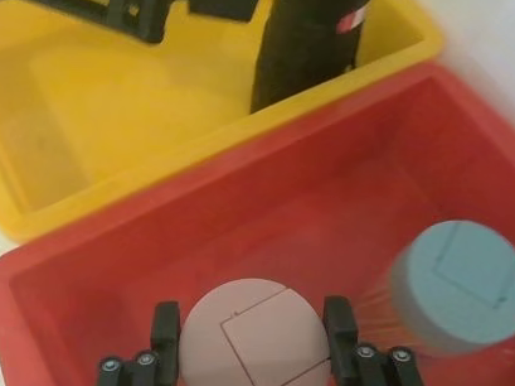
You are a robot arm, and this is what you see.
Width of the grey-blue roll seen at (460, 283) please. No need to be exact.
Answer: The span of the grey-blue roll seen at (460, 283) from edge to edge is 48 millimetres.
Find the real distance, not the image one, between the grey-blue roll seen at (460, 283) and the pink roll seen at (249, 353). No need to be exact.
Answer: From the grey-blue roll seen at (460, 283) to the pink roll seen at (249, 353) it is 85 millimetres.
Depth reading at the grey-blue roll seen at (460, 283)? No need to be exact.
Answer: The depth of the grey-blue roll seen at (460, 283) is 185 millimetres.
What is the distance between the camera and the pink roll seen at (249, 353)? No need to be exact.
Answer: In camera coordinates, the pink roll seen at (249, 353) has a depth of 165 millimetres.
